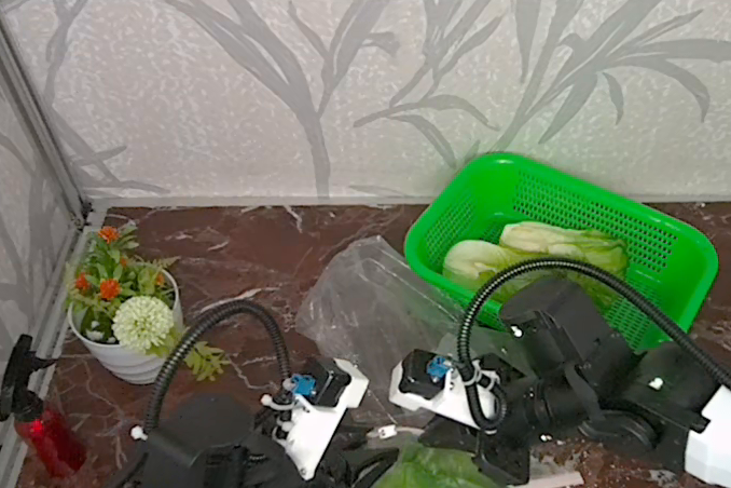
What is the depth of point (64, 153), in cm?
117.7
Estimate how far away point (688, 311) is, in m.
0.984
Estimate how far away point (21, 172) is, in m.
1.126
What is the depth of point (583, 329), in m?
0.583
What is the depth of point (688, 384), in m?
0.548
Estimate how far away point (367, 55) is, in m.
1.077
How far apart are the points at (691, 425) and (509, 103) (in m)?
0.711
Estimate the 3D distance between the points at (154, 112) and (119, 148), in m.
0.095
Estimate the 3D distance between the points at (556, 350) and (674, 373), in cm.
8.6
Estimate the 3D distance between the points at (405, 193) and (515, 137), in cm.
19.7
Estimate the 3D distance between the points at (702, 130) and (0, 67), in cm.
97.8
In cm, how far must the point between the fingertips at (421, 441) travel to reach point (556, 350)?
20.2
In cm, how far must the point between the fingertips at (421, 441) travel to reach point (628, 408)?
24.7
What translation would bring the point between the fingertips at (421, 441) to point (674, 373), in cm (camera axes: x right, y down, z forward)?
17.8, -8.6, -18.2
